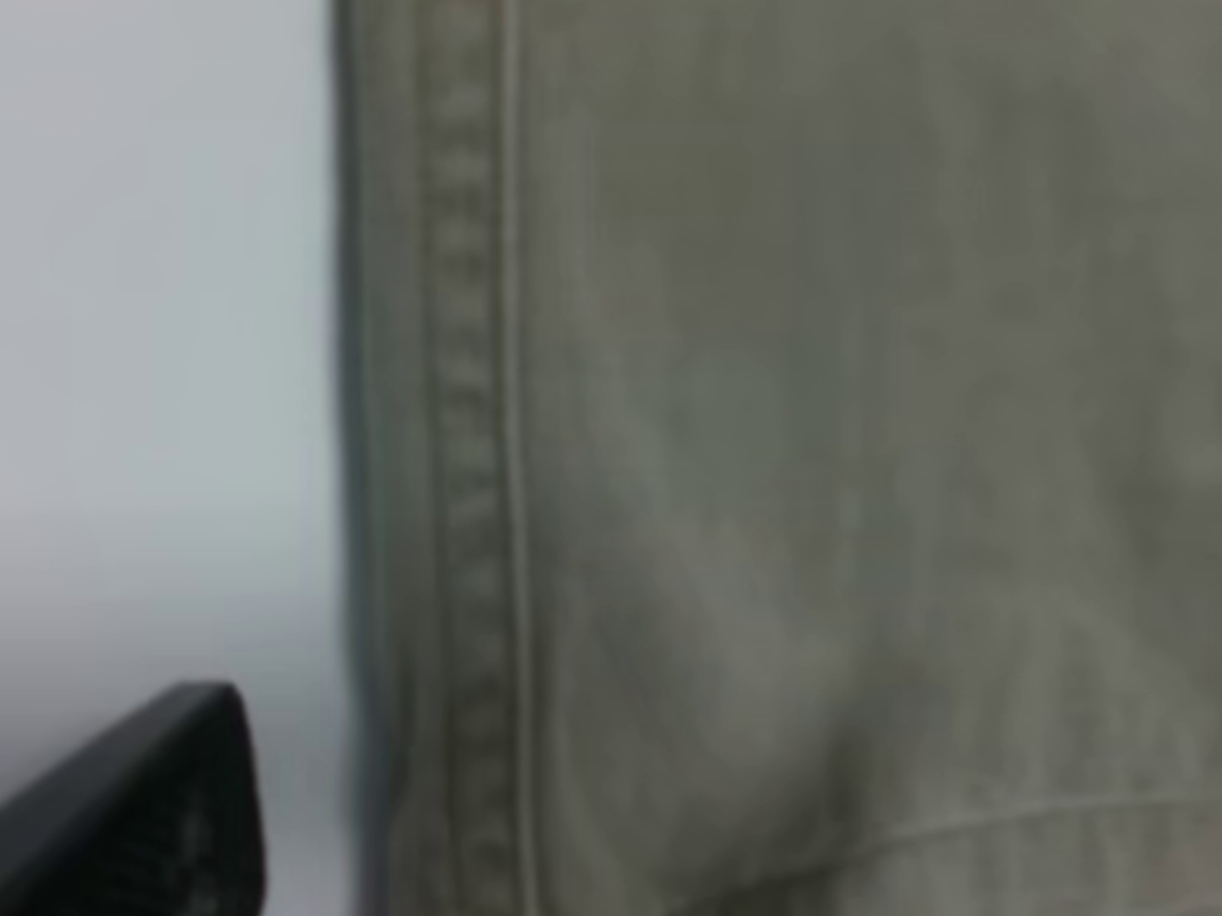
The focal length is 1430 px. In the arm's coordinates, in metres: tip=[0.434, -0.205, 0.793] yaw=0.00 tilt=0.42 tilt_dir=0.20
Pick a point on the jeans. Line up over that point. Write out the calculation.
Jeans: at (893, 363)
Going straight down, the gripper lands at: (636, 596)
Offset right in the image ≈ 0.032 m
Offset up in the image ≈ 0.021 m
Image right, in the arm's axes = (cos(yaw), sin(yaw)) = (cos(0.00), sin(0.00)) = (1.000, 0.000)
Image up, in the arm's axes = (-sin(yaw), cos(yaw)) = (0.000, 1.000)
Move = offset right · image right + offset up · image up = 0.032 · (1.000, 0.000) + 0.021 · (0.000, 1.000) = (0.032, 0.021) m
Goal = tip + move = (0.434, -0.205) + (0.032, 0.021) = (0.466, -0.184) m
Length of the move = √(0.032² + 0.021²) = 0.038 m
Lined up before moving (within 0.02 m)? 0.038 ≥ 0.02, so no
